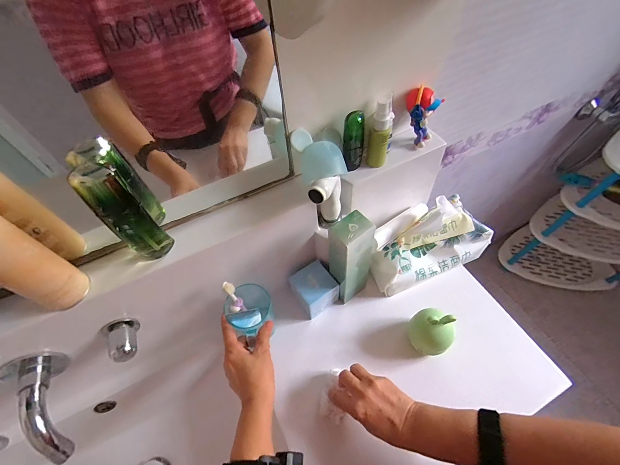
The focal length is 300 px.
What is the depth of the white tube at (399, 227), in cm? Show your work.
Opposite edges: (376, 241), (426, 204)
Actual span ≈ 11.0 cm
Span in the image = √((426 − 376)² + (241 − 204)²) = 62 px
Distance = focal length × actual span ÷ span in the image = 300 × 11.0 ÷ 62 = 53.2 cm
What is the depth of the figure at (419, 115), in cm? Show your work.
Opposite edges: (434, 92), (414, 144)
Actual span ≈ 8.5 cm
Span in the image = √((434 − 414)² + (144 − 92)²) = 56 px
Distance = focal length × actual span ÷ span in the image = 300 × 8.5 ÷ 56 = 45.5 cm
